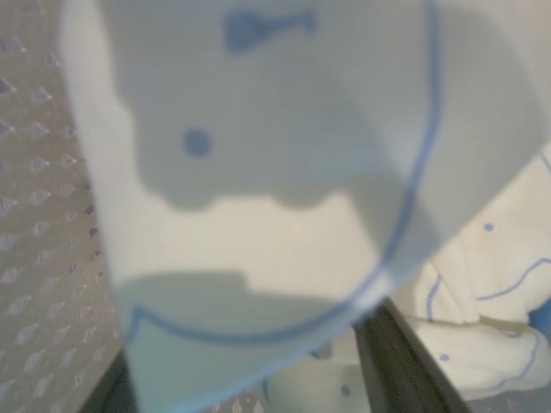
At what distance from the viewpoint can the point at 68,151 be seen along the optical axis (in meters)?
0.162

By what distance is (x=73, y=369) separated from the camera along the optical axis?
146 millimetres

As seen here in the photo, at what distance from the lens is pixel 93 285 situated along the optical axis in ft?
0.574

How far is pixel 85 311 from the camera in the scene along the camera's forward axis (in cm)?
16.5

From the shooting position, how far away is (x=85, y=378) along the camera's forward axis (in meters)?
0.148

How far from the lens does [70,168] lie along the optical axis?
6.50 inches

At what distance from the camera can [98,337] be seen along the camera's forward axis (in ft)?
0.531

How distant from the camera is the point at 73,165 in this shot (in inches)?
6.56
